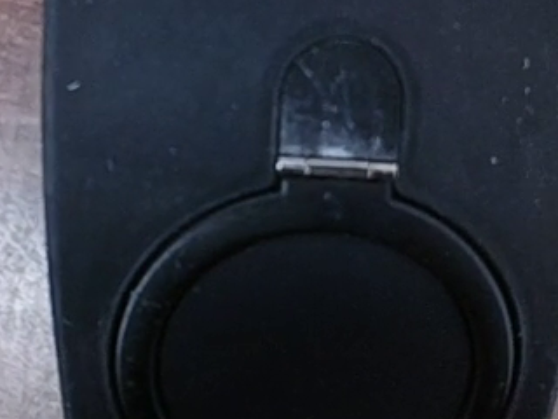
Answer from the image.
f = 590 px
[request] What is the true 3D distance from the black case at (321, 7) to point (192, 266) (millimetres)? No need to be exact.
[reply] They're about 34 millimeters apart.
[request] Distance from camera to the black case at (321, 7): does it exceed 40 millimeters? Yes or no?
[reply] Yes
[request] So how far away from us is point (421, 418) in this picture (millimetres)? No need to be exact.
[reply] Roughly 77 millimeters.
[request] what is distance of point (367, 383) to the camera
Measure in millimetres. No need to be exact.
[reply] Maybe 75 millimeters.
[request] Determine whether point (192, 266) is positioned at a distance of less than 40 millimeters from the camera. Yes or no?
[reply] No
[request] i need the depth for point (403, 418)
Measure in millimetres. No need to be exact.
[reply] I'd say 77 millimeters.
